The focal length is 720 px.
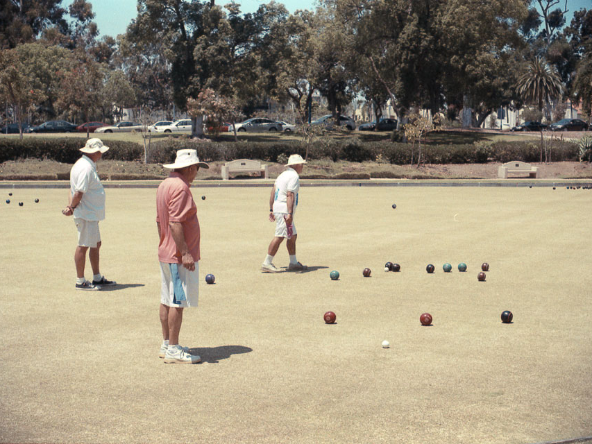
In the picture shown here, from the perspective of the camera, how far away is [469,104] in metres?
79.5

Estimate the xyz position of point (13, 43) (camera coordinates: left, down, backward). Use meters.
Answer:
(3.38, -2.14, -8.70)

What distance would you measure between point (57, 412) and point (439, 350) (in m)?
3.67

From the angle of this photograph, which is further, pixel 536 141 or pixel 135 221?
pixel 536 141

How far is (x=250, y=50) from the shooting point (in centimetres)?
5835

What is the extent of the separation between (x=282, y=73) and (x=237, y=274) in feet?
167

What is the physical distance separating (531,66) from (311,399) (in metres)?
52.7

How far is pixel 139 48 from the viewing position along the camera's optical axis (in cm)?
5718

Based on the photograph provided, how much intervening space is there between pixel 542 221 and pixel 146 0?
142 ft

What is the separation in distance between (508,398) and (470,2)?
2187 inches

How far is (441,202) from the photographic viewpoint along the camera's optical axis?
25392 millimetres

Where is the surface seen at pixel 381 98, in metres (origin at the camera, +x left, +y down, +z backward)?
(-9.01, -13.08, -76.42)

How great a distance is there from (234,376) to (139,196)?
896 inches

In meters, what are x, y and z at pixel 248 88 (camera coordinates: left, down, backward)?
(3.90, -10.89, -59.13)

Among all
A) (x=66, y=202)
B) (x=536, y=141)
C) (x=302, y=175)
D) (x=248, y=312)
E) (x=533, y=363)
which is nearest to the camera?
(x=533, y=363)

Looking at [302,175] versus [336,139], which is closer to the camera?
[302,175]

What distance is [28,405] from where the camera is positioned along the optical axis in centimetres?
564

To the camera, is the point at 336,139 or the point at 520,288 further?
the point at 336,139

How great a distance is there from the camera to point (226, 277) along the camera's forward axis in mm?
11268

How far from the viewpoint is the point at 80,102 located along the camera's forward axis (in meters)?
61.9

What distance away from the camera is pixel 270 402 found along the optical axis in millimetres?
5717

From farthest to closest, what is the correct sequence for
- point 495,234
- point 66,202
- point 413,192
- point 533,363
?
point 413,192 → point 66,202 → point 495,234 → point 533,363

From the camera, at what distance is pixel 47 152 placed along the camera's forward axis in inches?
1737
